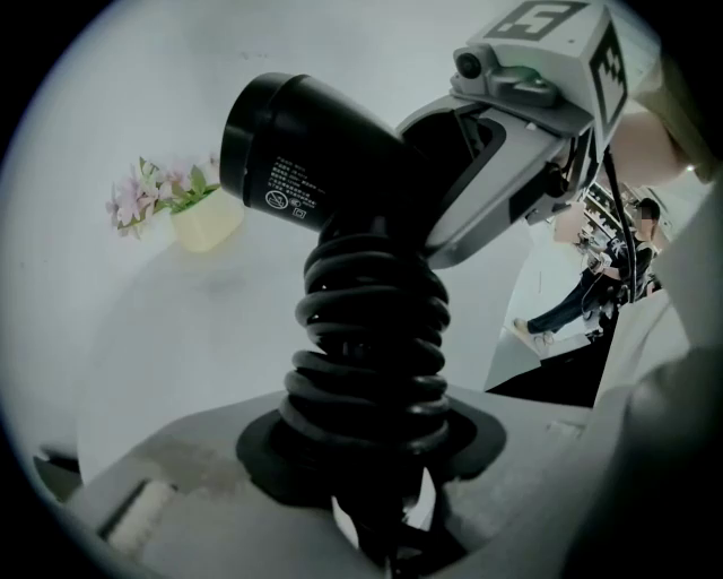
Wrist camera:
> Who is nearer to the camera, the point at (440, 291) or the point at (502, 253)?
The point at (440, 291)
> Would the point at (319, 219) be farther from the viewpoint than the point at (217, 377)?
No
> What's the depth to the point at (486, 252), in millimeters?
257 millimetres
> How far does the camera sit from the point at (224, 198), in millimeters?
219 millimetres
